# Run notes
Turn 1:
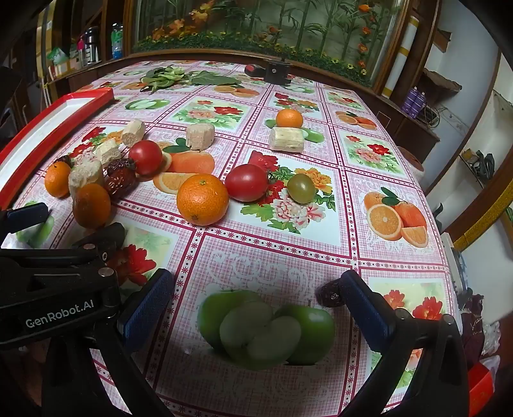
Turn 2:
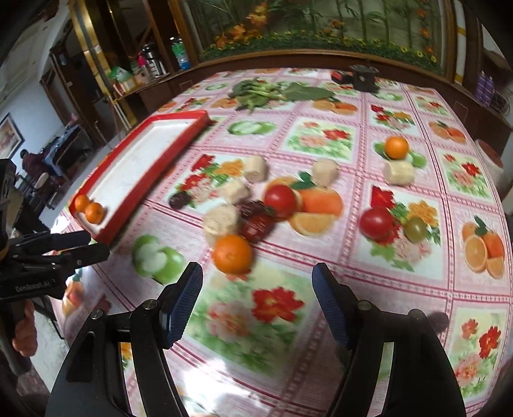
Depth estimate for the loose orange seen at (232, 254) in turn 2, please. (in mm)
154
